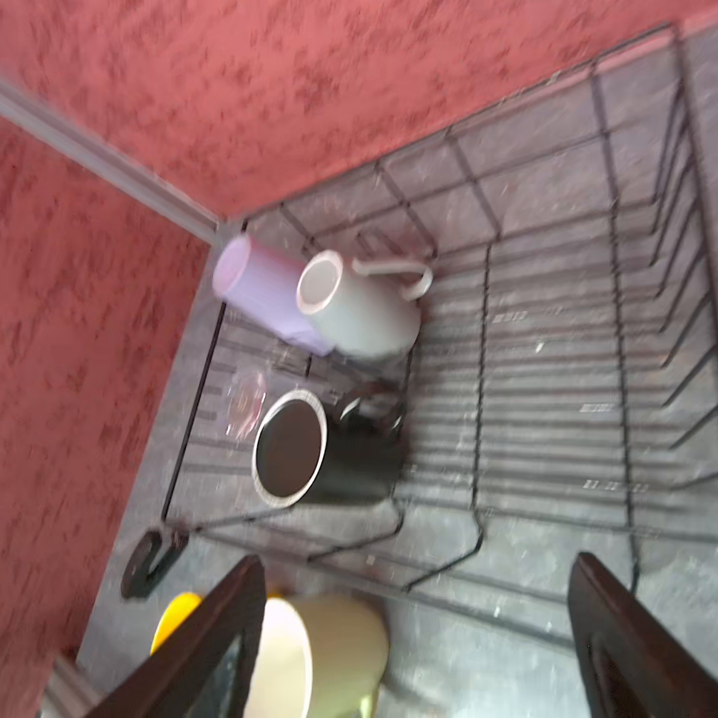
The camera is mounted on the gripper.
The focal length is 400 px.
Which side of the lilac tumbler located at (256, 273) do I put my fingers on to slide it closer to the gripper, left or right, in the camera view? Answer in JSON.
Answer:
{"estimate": "left"}
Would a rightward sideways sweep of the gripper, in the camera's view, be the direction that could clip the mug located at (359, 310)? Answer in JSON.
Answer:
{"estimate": "no"}
